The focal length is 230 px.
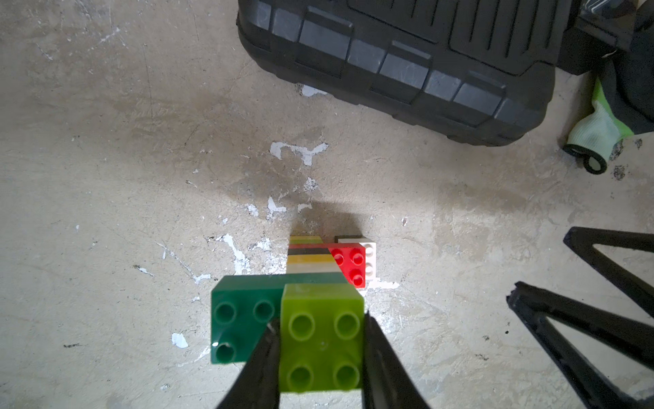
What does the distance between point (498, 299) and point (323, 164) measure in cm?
25.4

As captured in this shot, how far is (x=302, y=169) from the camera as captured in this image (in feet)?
0.792

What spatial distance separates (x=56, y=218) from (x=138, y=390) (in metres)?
0.168

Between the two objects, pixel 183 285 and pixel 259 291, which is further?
pixel 183 285

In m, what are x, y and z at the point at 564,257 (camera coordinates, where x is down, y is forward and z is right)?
(0.066, 0.284, 0.297)

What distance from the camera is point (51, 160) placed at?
21.1 centimetres

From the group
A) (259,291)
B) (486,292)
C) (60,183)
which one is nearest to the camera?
(259,291)

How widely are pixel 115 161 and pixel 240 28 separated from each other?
16.5cm

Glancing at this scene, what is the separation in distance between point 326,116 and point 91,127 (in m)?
0.224

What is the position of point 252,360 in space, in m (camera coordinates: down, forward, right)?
(0.046, 0.070, -0.022)

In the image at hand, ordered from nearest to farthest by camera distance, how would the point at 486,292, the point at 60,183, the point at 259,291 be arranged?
the point at 259,291 < the point at 60,183 < the point at 486,292

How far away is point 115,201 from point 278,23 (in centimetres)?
21.0

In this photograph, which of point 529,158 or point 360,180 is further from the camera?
point 529,158

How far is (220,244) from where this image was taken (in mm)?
229

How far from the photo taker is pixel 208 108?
23.0 centimetres

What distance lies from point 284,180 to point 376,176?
0.328 feet

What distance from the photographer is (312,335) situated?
8.1 centimetres

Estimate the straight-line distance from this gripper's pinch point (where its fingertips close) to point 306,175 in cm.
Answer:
16.6

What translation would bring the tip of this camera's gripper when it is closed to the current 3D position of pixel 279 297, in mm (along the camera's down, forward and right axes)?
(-9, 8, -21)

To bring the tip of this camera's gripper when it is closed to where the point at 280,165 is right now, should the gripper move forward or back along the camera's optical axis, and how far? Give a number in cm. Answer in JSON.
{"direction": "forward", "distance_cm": 14.3}

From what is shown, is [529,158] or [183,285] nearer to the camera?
[183,285]

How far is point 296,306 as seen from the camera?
82 millimetres

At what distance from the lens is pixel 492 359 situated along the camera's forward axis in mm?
269

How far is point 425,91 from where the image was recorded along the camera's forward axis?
18.6 cm

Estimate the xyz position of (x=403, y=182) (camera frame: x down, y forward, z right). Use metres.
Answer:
(-0.018, 0.256, 0.088)

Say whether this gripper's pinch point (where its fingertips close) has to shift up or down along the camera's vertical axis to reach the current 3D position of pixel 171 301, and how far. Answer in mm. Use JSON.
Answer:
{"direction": "down", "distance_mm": 41}

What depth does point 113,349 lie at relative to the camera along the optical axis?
0.708ft
